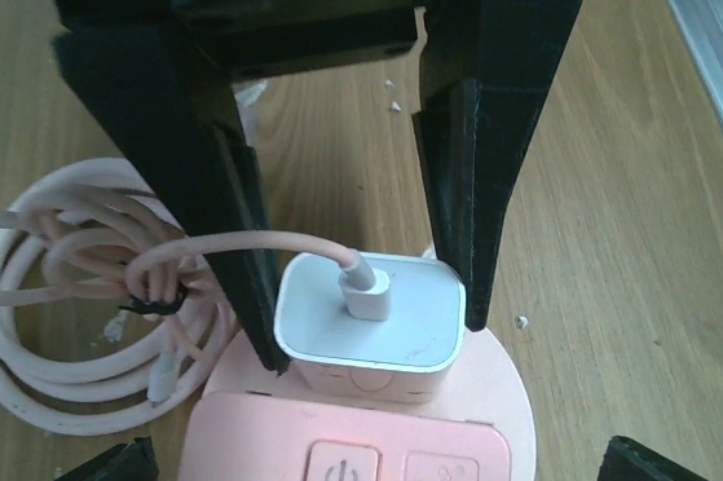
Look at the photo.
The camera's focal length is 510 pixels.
(1) Could you tell me the width of the white adapter located at [396, 357] in centimetres? No need to be exact. Just the number.
Solution: 4
(2) what is distance of the white adapter located at [396, 357] to the camera
Use centimetres. No need to be exact. Just the number.
Solution: 11
